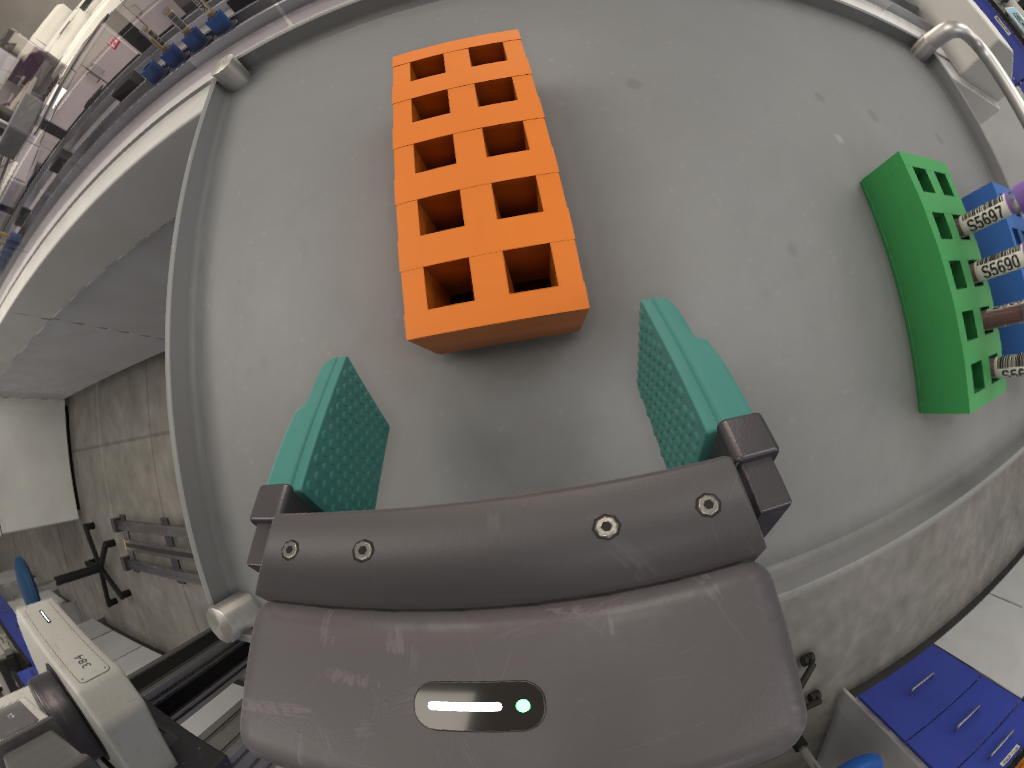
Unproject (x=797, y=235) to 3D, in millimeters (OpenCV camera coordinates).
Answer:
(159, -83, 169)

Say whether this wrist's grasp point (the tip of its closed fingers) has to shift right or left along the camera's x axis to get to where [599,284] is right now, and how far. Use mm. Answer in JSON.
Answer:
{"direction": "right", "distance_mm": 45}

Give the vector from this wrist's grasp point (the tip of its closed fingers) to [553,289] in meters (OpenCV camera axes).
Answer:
(0.019, -0.028, 0.003)

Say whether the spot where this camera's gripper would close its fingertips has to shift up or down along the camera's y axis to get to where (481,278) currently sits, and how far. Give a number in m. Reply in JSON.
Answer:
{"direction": "up", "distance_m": 0.033}

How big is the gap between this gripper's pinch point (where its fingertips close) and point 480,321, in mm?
19

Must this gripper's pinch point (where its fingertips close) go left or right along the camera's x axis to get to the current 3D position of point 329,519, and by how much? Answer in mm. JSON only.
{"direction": "left", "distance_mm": 32}

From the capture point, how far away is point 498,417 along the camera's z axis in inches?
7.05

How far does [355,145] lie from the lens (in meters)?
0.195

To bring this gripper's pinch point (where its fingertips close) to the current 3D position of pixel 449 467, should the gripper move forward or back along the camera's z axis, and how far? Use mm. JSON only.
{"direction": "forward", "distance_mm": 49}

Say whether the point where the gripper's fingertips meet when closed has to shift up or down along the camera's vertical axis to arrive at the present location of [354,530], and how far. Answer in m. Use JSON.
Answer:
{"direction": "down", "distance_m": 0.032}

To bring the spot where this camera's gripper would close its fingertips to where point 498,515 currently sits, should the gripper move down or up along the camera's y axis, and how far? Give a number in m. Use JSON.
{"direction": "down", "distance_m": 0.027}

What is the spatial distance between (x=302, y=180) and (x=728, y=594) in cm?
27.2

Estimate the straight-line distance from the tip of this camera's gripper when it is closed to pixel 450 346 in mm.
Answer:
42

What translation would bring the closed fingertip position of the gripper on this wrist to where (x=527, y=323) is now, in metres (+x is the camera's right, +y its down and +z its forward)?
(0.010, -0.018, 0.013)

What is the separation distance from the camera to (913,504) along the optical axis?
0.493 ft

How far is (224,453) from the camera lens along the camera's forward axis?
0.634ft

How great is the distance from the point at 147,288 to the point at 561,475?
1.091 meters

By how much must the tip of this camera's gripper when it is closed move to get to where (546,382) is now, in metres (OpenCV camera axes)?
(0.020, 0.004, 0.047)

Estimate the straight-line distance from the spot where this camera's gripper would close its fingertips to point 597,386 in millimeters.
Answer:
62

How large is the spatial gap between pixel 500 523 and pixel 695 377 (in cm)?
5.7
